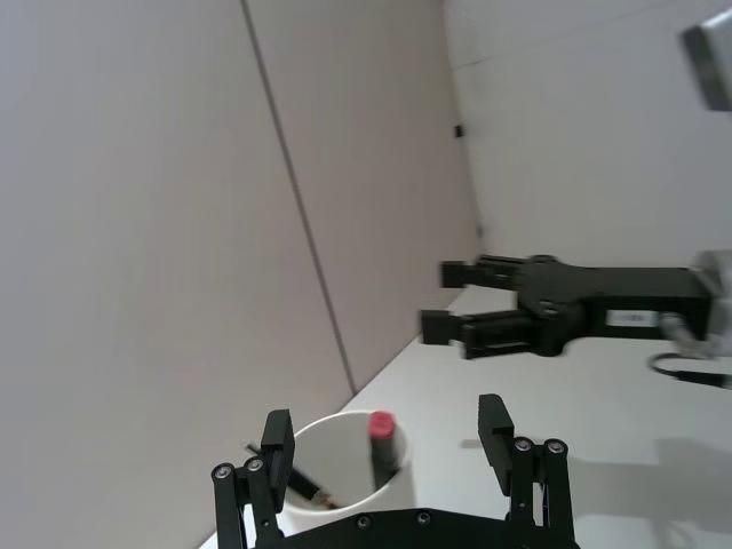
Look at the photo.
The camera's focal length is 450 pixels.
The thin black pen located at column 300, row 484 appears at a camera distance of 27.4 centimetres.
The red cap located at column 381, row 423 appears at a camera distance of 22.8 centimetres.
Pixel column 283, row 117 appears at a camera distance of 44.1 centimetres.
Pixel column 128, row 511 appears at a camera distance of 33.0 centimetres.
